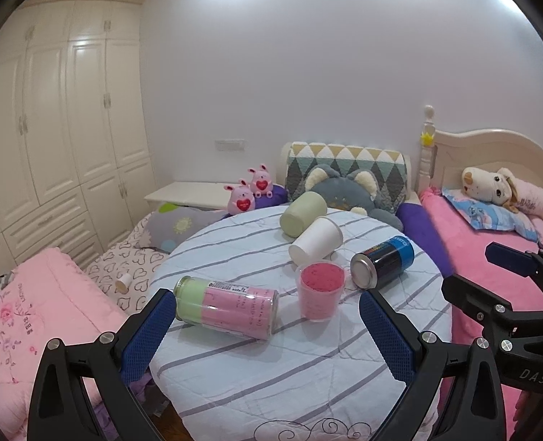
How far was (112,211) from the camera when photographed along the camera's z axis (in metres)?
1.569

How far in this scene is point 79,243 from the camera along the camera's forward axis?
126.2cm

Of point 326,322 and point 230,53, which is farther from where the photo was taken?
point 230,53

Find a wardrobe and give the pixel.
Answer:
[55, 133]

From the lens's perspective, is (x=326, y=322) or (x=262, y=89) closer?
(x=326, y=322)

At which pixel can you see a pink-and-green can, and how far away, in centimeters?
[225,306], 24.8 centimeters

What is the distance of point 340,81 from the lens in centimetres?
105.6

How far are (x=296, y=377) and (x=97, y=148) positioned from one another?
6.510ft

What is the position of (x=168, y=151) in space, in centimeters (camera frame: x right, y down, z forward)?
(-91.6, -62.0, 176.5)

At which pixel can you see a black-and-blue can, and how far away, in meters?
(382, 261), 0.307 meters

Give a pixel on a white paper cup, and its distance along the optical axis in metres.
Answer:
(316,239), 0.382 metres

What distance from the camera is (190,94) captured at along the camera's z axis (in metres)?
1.439

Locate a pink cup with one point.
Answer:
[319, 289]

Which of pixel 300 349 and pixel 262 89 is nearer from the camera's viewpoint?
pixel 300 349

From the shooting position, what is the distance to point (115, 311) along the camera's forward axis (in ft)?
1.851

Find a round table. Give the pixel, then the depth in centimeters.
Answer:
(307, 386), 19.6 centimeters

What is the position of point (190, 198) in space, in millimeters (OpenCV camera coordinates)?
(-554, -155, 1445)

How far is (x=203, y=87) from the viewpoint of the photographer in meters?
1.374

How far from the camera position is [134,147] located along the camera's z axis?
1.687 m

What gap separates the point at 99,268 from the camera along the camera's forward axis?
1.045m

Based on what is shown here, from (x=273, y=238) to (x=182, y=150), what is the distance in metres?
1.557

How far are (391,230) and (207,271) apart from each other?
430 millimetres

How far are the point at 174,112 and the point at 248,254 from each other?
1.660 metres
